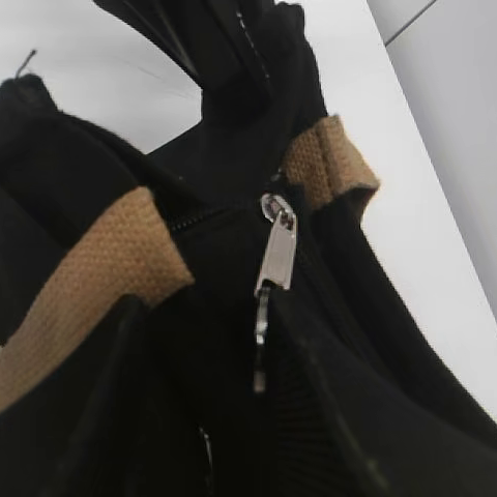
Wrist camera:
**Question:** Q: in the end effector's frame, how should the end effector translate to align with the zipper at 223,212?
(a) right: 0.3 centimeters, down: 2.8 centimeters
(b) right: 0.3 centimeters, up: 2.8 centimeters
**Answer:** (b) right: 0.3 centimeters, up: 2.8 centimeters

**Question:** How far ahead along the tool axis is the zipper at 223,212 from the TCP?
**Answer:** 1.0 centimeters

